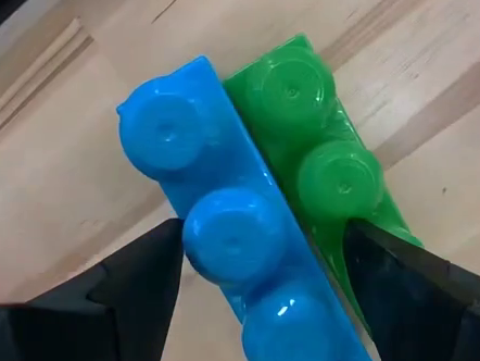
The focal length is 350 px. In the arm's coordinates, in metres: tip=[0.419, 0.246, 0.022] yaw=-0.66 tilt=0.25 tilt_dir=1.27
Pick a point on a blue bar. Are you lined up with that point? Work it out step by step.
Blue bar: at (224, 232)
Going straight down, the gripper lands at: (268, 236)
Offset right in the picture ≈ -0.009 m
Offset up in the picture ≈ 0.010 m
Picture right, in the arm's axes = (cos(yaw), sin(yaw)) = (cos(-0.66), sin(-0.66)) = (0.790, -0.613)
Picture up, in the arm's axes = (-sin(yaw), cos(yaw)) = (0.613, 0.790)
Move = offset right × picture right + offset up × picture up = -0.009 × (0.790, -0.613) + 0.010 × (0.613, 0.790) = (-0.001, 0.013) m
Goal = tip + move = (0.419, 0.246) + (-0.001, 0.013) = (0.418, 0.259) m
Distance to move = √((-0.001)² + 0.013²) = 0.013 m
Lined up (within 0.02 m)? 0.013 < 0.02, so yes
